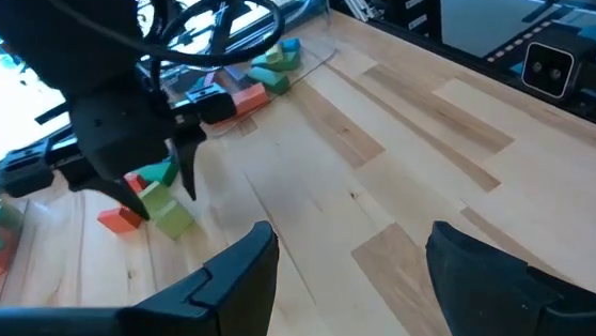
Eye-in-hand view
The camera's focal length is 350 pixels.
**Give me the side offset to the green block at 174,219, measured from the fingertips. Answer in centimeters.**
Roughly 15.6 centimetres to the left for the green block at 174,219.

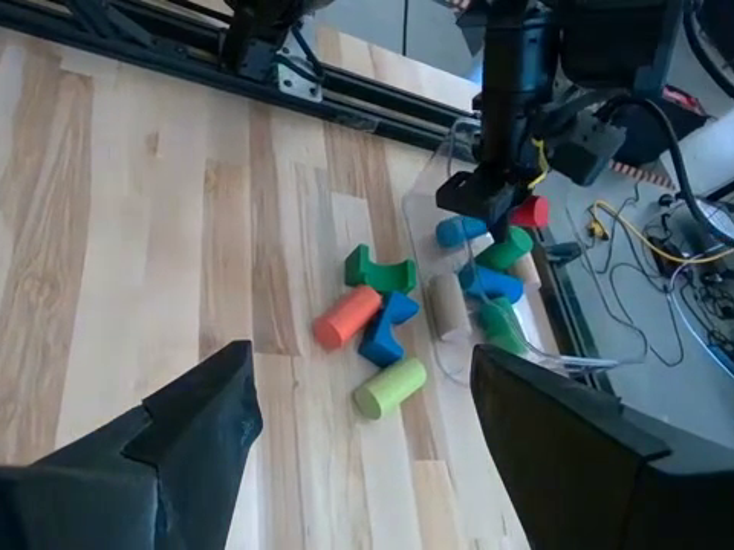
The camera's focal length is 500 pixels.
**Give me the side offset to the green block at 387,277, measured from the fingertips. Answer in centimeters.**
Roughly 5.0 centimetres to the right for the green block at 387,277.

